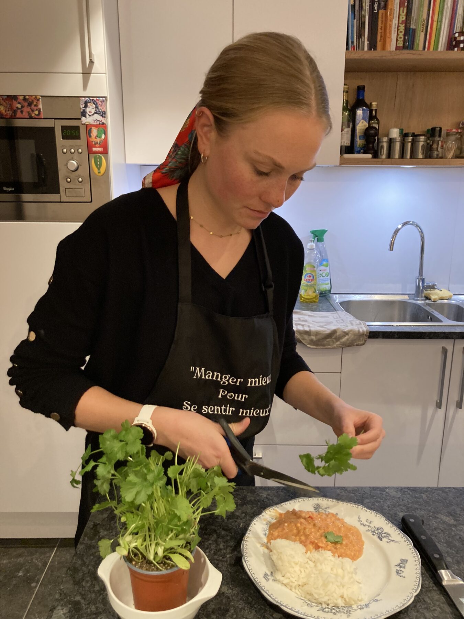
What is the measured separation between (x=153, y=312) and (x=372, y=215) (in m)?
1.69

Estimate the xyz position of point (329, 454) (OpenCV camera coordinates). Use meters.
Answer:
(0.15, 0.22, 0.75)

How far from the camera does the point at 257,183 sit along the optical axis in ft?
2.85

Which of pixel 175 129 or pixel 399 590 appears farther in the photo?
pixel 175 129

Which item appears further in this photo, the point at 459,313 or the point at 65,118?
the point at 459,313

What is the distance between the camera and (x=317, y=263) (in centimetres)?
233

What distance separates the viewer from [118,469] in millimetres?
651

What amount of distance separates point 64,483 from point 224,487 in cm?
160

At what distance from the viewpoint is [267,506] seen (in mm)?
885

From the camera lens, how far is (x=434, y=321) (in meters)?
2.15

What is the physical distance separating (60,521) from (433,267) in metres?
2.07

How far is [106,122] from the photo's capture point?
5.80 feet

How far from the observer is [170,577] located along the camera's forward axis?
579 mm

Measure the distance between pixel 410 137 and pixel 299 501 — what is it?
1846 mm

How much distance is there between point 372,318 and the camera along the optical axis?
2.38 meters

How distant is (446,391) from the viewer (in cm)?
188

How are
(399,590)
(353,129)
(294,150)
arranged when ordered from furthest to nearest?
(353,129)
(294,150)
(399,590)

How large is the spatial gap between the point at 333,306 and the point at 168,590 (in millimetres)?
1722

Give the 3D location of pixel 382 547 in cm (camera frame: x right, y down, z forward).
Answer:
(23, 37, 76)

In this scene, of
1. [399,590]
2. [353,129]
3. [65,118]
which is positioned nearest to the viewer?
[399,590]

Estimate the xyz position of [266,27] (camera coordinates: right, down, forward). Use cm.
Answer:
(13, -106, 186)

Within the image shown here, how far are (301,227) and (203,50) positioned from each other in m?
0.90

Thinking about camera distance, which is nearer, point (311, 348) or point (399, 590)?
point (399, 590)
